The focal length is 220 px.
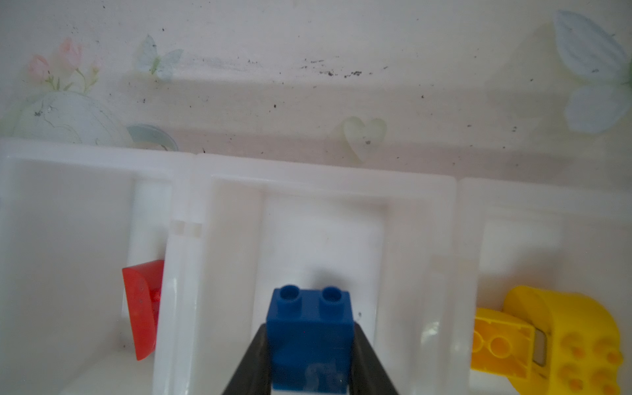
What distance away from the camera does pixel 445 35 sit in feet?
0.554

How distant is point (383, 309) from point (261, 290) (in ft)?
0.314

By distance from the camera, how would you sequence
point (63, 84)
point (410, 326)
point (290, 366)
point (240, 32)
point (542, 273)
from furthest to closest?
point (63, 84)
point (240, 32)
point (542, 273)
point (410, 326)
point (290, 366)

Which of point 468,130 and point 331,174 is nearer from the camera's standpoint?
point 331,174

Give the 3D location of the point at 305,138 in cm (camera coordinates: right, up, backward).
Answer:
(-0.4, 5.4, -18.1)

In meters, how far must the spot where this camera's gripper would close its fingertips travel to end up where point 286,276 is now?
0.087

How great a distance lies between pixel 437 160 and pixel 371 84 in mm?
76

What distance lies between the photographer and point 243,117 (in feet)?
0.617

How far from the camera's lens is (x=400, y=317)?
0.120m

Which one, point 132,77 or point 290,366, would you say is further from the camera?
point 132,77

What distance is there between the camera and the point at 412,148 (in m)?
0.170

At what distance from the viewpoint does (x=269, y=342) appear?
0.080 m

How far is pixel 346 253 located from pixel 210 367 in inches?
4.31

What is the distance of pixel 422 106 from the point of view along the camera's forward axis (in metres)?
0.170

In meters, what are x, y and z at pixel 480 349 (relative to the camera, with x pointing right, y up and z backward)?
(0.109, -0.084, -0.140)

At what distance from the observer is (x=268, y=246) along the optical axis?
181 mm

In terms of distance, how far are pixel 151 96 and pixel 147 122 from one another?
2.2cm

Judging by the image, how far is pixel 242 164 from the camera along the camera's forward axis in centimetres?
10.4

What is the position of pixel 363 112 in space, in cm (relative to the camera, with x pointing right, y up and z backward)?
(4.2, 7.1, -17.6)

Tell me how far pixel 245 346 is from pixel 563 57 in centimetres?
30.7

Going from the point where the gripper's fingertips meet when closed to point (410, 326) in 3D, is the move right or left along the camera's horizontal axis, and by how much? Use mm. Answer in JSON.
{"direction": "right", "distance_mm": 48}

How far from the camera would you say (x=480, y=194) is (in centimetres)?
9.1

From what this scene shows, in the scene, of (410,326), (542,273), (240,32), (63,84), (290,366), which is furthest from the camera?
(63,84)

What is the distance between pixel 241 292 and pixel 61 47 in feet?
0.924

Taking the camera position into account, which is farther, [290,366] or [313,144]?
[313,144]

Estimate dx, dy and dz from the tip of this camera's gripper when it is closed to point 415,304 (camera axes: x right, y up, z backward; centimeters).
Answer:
(4.9, 1.0, -0.6)

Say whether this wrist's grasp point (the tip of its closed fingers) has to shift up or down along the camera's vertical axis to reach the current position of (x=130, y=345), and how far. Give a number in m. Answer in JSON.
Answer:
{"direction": "down", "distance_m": 0.065}
